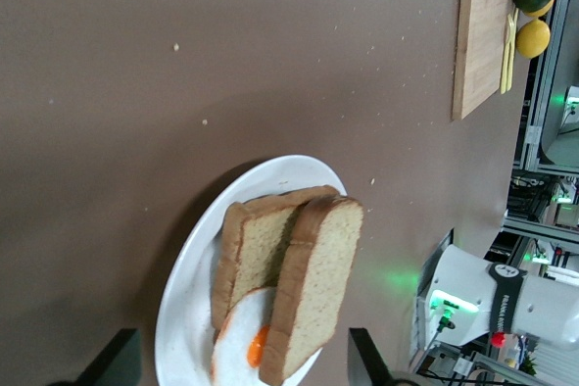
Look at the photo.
1. What's the distance between the gripper's fingertips and the plate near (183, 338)? Round it.
5 in
2. would 11 in of forward travel leave the gripper short of the egg
True or false?
False
3. In this picture, the egg is left of the gripper or right?
Left
